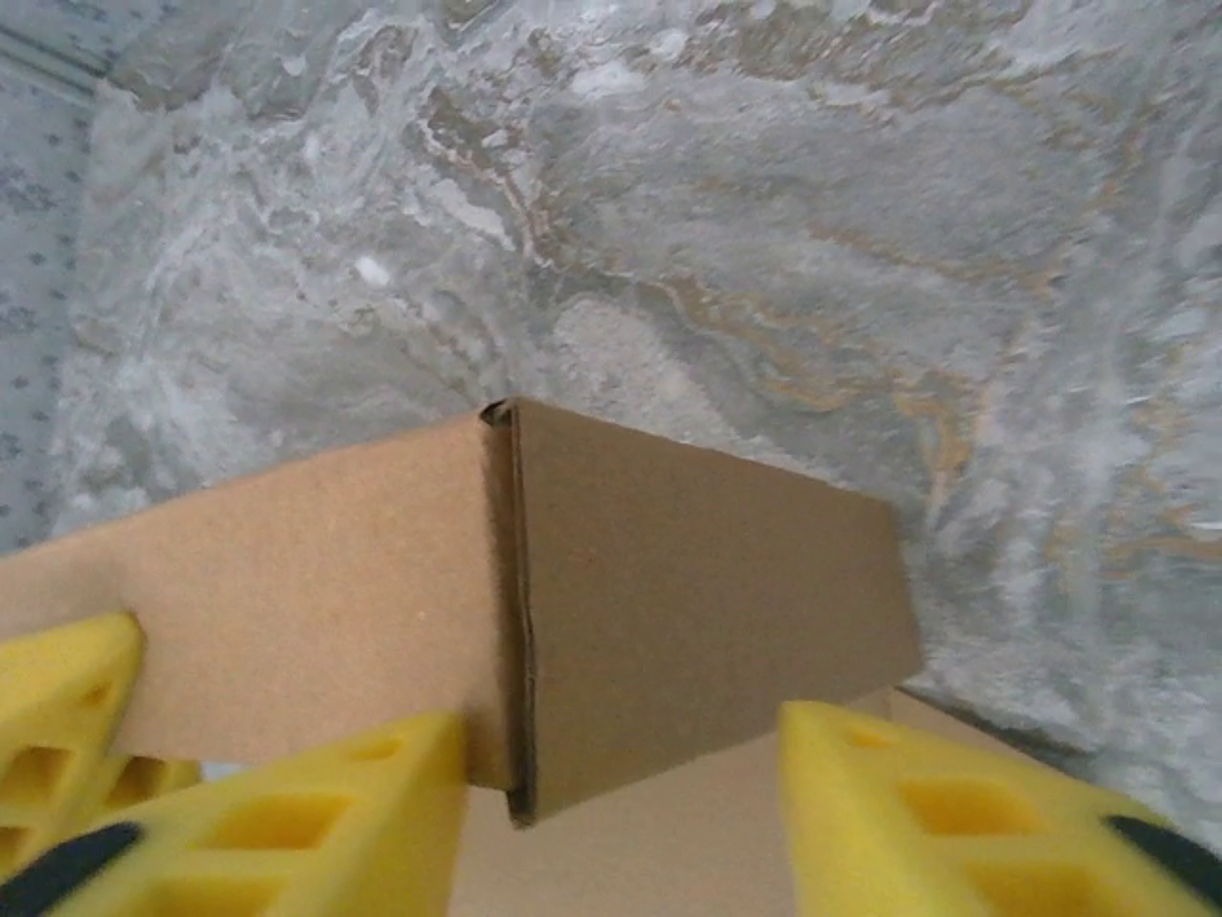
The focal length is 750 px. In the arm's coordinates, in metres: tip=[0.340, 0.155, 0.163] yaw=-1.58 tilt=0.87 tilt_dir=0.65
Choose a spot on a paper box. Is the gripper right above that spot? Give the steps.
Paper box: pixel (617, 593)
Spot straight below the gripper: (782, 702)
Offset right in the picture ≈ -0.006 m
Offset up in the picture ≈ 0.019 m
Picture right, in the arm's axes = (cos(yaw), sin(yaw)) = (cos(-1.58), sin(-1.58)) = (-0.009, -1.000)
Picture up, in the arm's axes = (-sin(yaw), cos(yaw)) = (1.000, -0.009)
Move = offset right × picture right + offset up × picture up = -0.006 × (-0.009, -1.000) + 0.019 × (1.000, -0.009) = (0.019, 0.006) m
Target = tip + move = (0.340, 0.155) + (0.019, 0.006) = (0.359, 0.161) m
Distance to move = √(0.019² + 0.006²) = 0.01992 m
Lined up (within 0.02 m)? 0.01992 < 0.02, so yes
